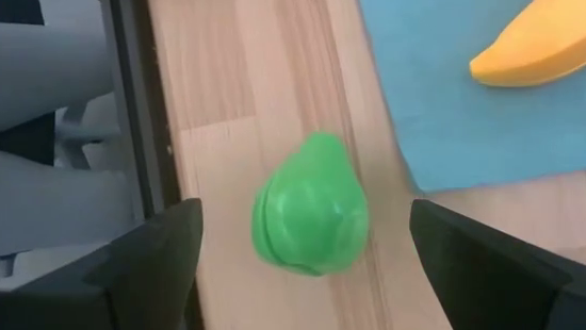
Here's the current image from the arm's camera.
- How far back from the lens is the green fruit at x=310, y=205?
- The image puts the green fruit at x=310, y=205 at a depth of 0.130m.
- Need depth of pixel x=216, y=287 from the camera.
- Looking through the camera, pixel x=216, y=287 is about 0.183m away.
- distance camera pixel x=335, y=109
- The estimated depth of pixel x=335, y=109 from the camera is 0.169m.
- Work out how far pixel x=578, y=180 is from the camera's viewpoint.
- The image puts pixel x=578, y=180 at a depth of 0.149m.
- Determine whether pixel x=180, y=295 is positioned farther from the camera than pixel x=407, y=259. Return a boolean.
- false
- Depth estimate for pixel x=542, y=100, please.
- Relative to the camera, pixel x=542, y=100 sits at a depth of 0.149m.
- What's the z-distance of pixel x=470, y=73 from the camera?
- Relative to the camera, pixel x=470, y=73 sits at a depth of 0.155m.
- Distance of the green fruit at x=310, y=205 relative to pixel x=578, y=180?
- Measured point to point, pixel x=578, y=180 and the green fruit at x=310, y=205 are 0.117m apart.
